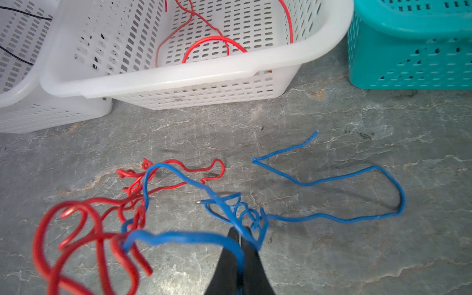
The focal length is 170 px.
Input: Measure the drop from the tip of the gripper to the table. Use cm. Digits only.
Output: 8.7
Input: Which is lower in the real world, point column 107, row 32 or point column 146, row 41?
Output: point column 146, row 41
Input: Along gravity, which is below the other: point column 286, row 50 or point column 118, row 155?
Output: point column 118, row 155
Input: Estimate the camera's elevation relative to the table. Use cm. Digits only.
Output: 19.0
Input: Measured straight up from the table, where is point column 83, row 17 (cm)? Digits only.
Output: 9.7
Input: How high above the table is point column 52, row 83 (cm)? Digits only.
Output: 10.5
